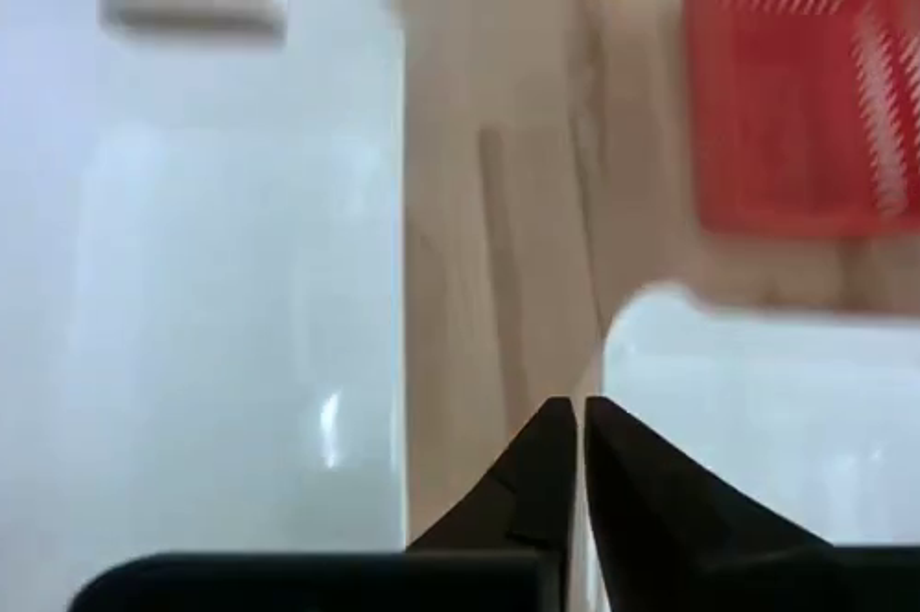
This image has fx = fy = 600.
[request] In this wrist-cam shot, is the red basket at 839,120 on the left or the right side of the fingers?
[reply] Right, no doubt.
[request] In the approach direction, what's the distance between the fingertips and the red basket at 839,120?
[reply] 218 millimeters forward.
